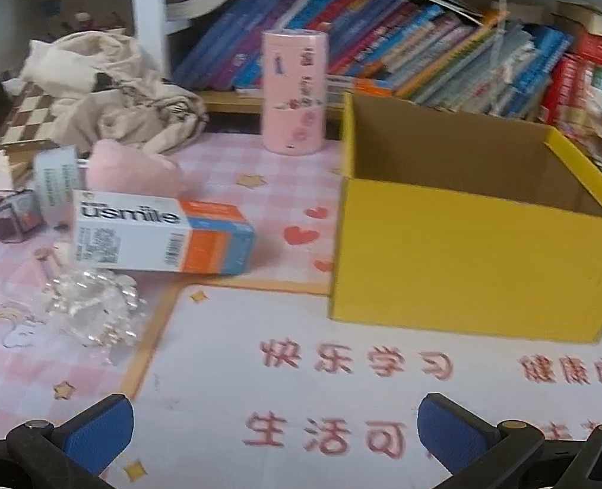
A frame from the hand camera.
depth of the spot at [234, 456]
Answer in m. About 0.237 m.
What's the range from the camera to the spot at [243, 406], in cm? About 26.8 cm.
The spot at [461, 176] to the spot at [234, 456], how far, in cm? About 38.3 cm.
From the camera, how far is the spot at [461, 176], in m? About 0.477 m.
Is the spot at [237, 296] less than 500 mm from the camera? Yes.
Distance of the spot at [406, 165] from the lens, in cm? About 47.8 cm.
